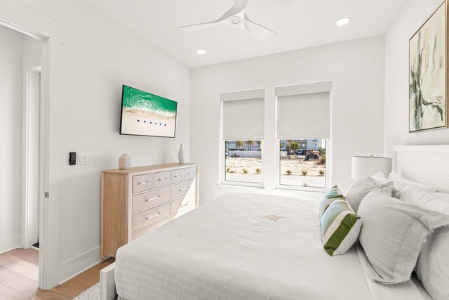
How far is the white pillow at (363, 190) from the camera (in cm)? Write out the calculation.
Opposite edges: (352, 209), (392, 182)
Physical size ≈ 37.4 cm
Apparent size = √((392 - 352)² + (209 - 182)²) = 48 px
Focal length ≈ 220 px
Distance from the camera = focal length · physical size / apparent size = 220 · 37.4 / 48 = 171.4 cm
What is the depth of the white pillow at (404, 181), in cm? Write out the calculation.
Opposite edges: (389, 174), (436, 192)
Physical size ≈ 38.2 cm
Apparent size = √((436 - 389)² + (192 - 174)²) = 50 px
Distance from the camera = focal length · physical size / apparent size = 220 · 38.2 / 50 = 168.1 cm
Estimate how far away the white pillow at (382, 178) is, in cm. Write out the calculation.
Opposite edges: (371, 176), (392, 182)
Physical size ≈ 20.4 cm
Apparent size = √((392 - 371)² + (182 - 176)²) = 22 px
Distance from the camera = focal length · physical size / apparent size = 220 · 20.4 / 22 = 204.0 cm
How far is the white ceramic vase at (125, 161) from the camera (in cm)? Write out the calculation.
Opposite edges: (124, 153), (124, 169)
Physical size ≈ 19.4 cm
Apparent size = 169 - 153 = 16 px
Distance from the camera = focal length · physical size / apparent size = 220 · 19.4 / 16 = 266.8 cm
